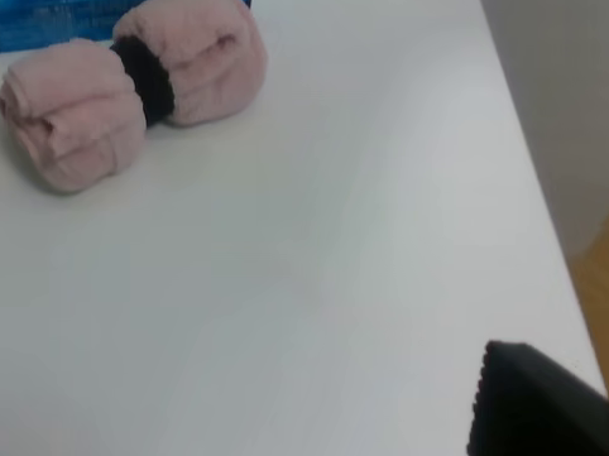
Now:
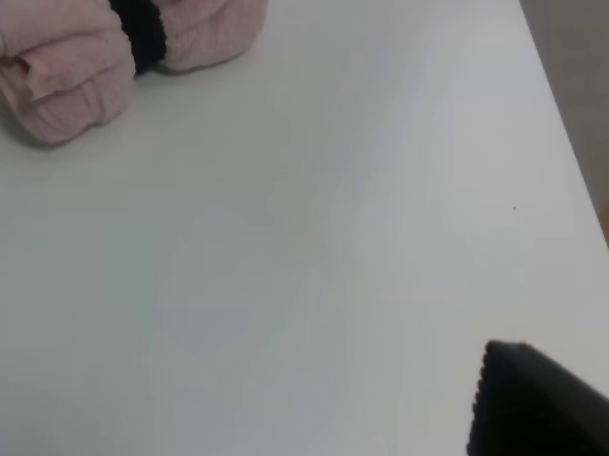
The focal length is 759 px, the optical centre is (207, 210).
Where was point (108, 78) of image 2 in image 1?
[121, 135]
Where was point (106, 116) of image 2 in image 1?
[119, 167]
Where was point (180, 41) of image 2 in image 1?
[186, 100]
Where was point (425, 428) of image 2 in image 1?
out of view
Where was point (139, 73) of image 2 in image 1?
[149, 127]
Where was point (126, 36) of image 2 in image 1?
[139, 96]
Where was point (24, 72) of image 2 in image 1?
[47, 132]
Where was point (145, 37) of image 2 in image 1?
[156, 95]
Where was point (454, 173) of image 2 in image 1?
[435, 224]
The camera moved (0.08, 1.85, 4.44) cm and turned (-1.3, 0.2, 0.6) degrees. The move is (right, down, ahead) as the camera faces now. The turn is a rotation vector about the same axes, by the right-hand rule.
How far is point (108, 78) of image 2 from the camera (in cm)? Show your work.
Same point in image 1: (121, 135)
Lens distortion: small
With the camera's turn undone = (121, 135) rotated by (1.3, -0.2, -0.6) degrees = (117, 118)
Parallax in y = 118 - 78 = 40 px
Pixels from centre = 118 - 210 = -92 px
Depth = (focal length * move down - pixels from centre * move ahead) / parallax = (759 * 1.85 - (-92) * 4.44) / 40 = (1404.15 - (-408.48)) / 40 = 1812.63 / 40 = 45.3 cm
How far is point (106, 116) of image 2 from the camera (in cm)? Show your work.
Same point in image 1: (119, 167)
Lens distortion: small
With the camera's turn undone = (119, 167) rotated by (1.3, -0.2, -0.6) degrees = (116, 151)
Parallax in y = 151 - 116 = 35 px
Pixels from centre = 151 - 210 = -59 px
Depth = (focal length * move down - pixels from centre * move ahead) / parallax = (759 * 1.85 - (-59) * 4.44) / 35 = (1404.15 - (-261.96)) / 35 = 1666.11 / 35 = 47.6 cm
